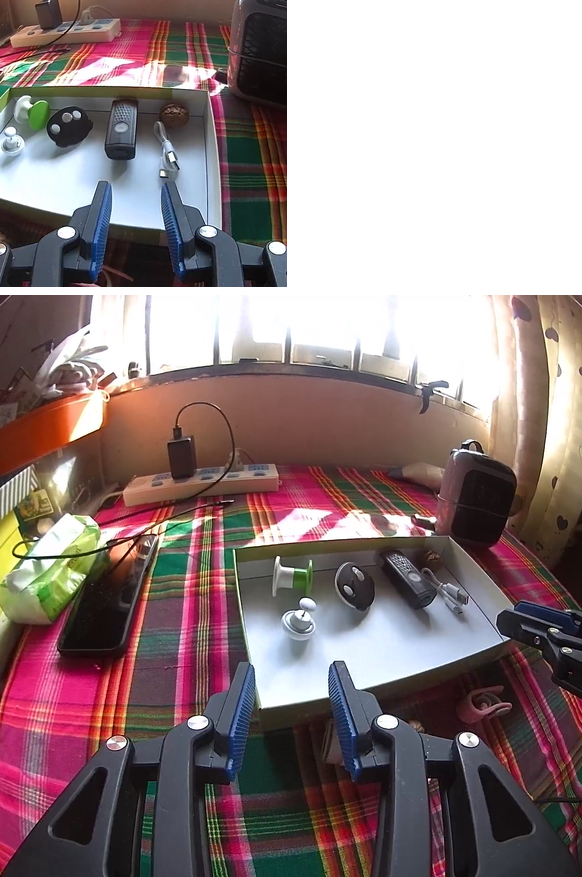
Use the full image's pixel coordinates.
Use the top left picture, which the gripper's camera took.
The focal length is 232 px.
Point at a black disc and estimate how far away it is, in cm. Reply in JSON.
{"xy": [68, 126], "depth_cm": 22.5}
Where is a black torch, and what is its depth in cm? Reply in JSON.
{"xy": [122, 129], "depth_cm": 21.1}
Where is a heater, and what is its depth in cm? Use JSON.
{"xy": [278, 51], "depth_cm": 19.8}
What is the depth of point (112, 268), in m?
0.144
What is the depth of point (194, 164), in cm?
20.3
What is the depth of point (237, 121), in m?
0.241
